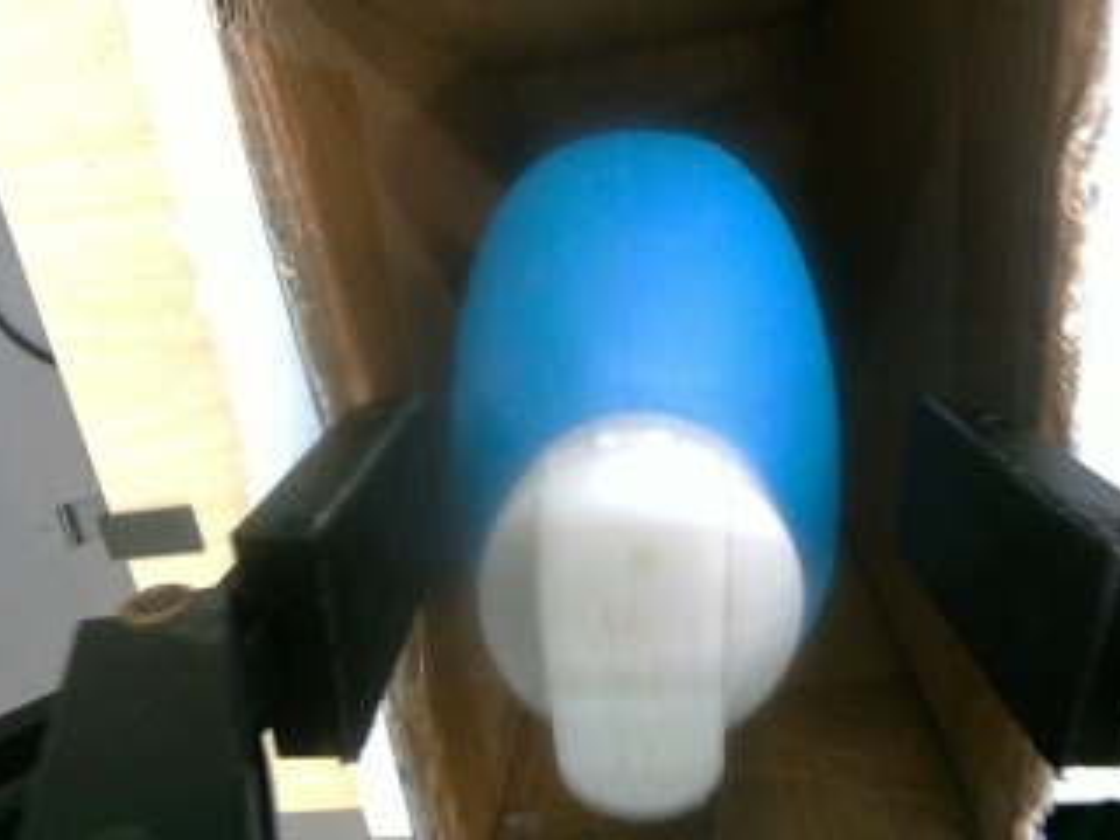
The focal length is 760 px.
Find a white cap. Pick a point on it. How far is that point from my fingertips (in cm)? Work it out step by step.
Where the fingertips would meet: at (664, 464), depth ≈ 11.2 cm
White cap: at (638, 586), depth ≈ 6.9 cm
Forward = object depth − fingertip depth = 6.9 − 11.2 = -4.3 cm
Right of the fingertips ≈ -0.6 cm
Down from the fingertips ≈ 0.8 cm
Distance = √(forward² + right² + down²) = √((-4.3)² + (-0.6)² + 0.8²) = 4.4 cm
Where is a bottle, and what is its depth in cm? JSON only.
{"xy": [642, 397], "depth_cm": 7.0}
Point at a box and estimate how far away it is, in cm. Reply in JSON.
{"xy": [897, 110], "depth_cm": 14.5}
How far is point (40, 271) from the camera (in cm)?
28.4
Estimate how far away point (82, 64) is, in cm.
25.9
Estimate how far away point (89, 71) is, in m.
0.260
